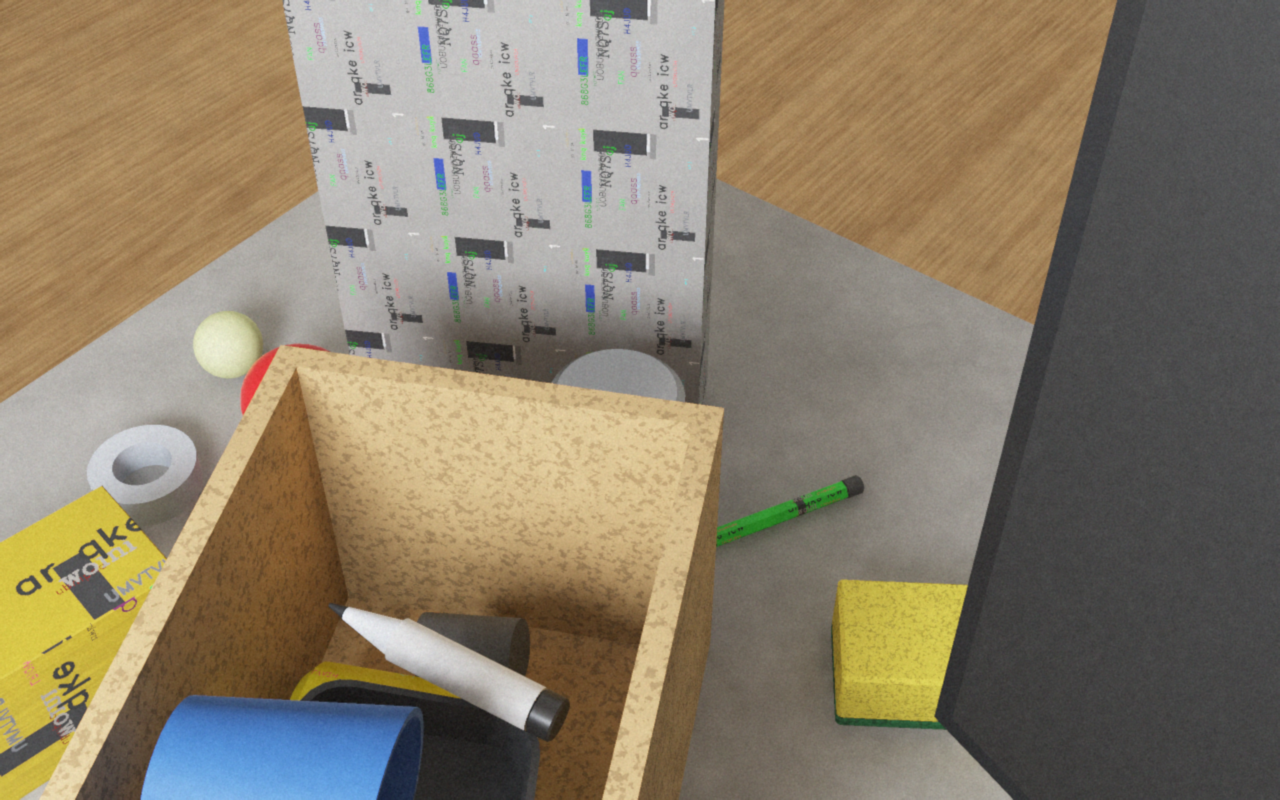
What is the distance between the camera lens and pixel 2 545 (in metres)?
0.70

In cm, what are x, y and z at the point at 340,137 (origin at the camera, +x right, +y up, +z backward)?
(-14.5, 12.7, -72.7)

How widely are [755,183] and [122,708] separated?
2.01m

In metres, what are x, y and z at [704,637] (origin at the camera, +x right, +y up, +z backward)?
(0.031, -0.114, -0.719)

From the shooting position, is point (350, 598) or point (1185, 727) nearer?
point (1185, 727)

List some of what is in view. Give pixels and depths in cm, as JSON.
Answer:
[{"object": "pencil", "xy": [789, 510], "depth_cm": 81.3}, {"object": "marker", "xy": [462, 672], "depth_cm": 59.5}]

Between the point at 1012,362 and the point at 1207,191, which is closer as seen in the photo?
the point at 1207,191

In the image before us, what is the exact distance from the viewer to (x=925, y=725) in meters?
0.72

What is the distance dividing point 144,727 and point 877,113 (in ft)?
7.24

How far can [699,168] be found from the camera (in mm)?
712

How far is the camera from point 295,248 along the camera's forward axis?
0.98m

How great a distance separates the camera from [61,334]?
7.227 ft

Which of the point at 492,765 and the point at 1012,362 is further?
the point at 1012,362

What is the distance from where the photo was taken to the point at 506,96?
69.7 centimetres

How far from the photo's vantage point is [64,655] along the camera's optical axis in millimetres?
670

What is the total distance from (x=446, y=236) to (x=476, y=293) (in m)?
0.04

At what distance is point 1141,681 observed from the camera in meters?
0.49

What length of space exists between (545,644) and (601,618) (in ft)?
0.11
